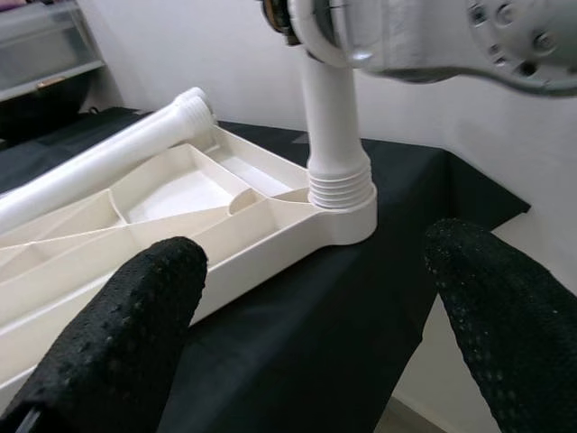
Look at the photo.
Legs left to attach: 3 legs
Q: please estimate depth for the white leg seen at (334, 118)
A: About 24.9 centimeters.
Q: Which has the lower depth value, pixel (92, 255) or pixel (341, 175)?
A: Pixel (341, 175) is closer to the camera.
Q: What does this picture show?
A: A white tube stands upright in the corner of a ribbed, cream-white plastic piece on a black-covered table, with a robot arm above it.
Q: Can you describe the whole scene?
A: A cream-white plastic piece with raised ribs lies on a table covered in black cloth, with one white tube upright at its corner and another lying across it. Part of a white robot arm is at the top, and two dark gripper fingers reach in from the lower corners. Behind the table is a plain pale wall, with a clear plastic container at the upper left.
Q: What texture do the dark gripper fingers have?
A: Small raised bumps
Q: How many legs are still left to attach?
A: There are 3 legs left to attach.
